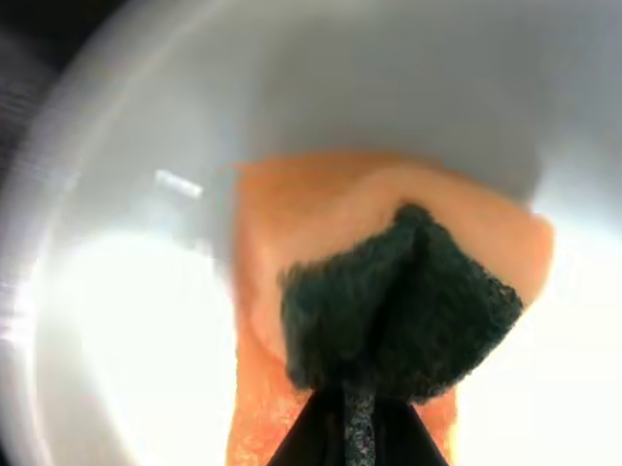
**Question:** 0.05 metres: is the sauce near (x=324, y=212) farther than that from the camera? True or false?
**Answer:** true

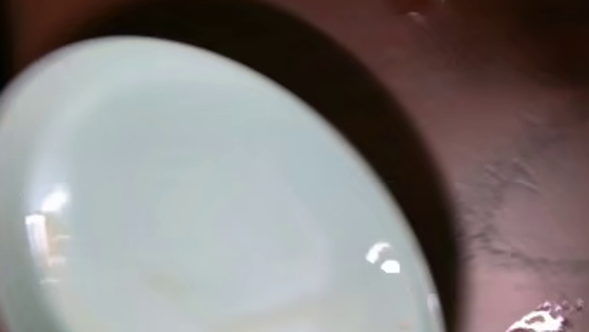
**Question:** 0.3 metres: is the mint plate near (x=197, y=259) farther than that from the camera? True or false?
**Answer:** false

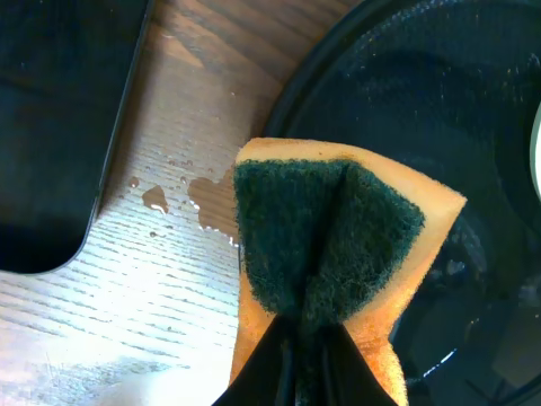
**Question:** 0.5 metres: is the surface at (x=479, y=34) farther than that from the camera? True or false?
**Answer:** false

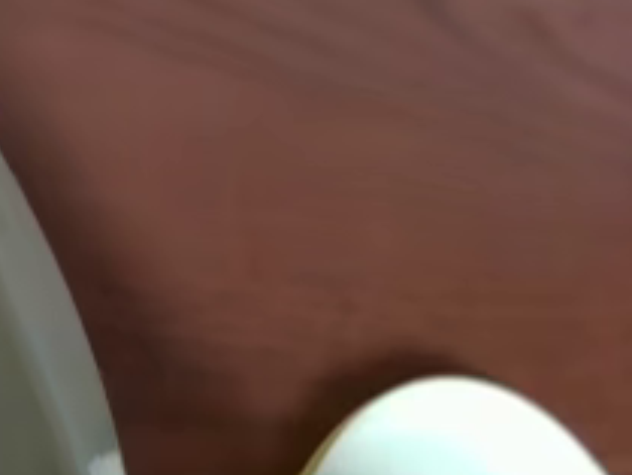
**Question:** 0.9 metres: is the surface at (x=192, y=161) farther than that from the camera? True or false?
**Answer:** false

